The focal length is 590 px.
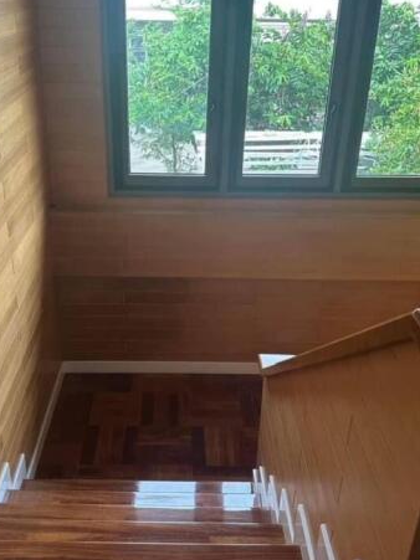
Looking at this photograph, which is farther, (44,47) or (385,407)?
(44,47)

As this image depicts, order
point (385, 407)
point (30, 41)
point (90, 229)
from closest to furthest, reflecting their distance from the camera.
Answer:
1. point (385, 407)
2. point (30, 41)
3. point (90, 229)

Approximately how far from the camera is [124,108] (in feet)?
10.3

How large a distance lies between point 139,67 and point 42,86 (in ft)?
1.68

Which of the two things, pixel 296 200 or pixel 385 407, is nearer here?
pixel 385 407

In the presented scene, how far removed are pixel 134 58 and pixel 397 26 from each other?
1.34 metres

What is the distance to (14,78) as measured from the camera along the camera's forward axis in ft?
8.12

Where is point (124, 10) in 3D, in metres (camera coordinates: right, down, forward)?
(-0.43, -1.36, 2.91)

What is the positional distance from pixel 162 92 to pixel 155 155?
35 centimetres

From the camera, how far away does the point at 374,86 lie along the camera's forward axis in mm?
3120

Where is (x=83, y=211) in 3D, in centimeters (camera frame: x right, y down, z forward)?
(-70, -38, 325)

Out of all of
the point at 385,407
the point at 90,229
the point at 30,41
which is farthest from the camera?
the point at 90,229

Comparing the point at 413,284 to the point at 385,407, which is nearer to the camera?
the point at 385,407

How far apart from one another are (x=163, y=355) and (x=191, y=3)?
2028 millimetres

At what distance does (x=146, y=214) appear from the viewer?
128 inches

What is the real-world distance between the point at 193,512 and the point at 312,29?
235 cm

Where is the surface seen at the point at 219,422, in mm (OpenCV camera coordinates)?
(51, 810, 3397)

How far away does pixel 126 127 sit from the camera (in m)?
3.17

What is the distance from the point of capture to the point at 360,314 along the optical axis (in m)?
3.58

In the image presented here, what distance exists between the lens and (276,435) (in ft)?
7.82

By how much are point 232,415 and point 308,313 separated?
0.75m

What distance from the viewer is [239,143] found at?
3.22 meters

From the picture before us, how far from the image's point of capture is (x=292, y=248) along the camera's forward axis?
334cm
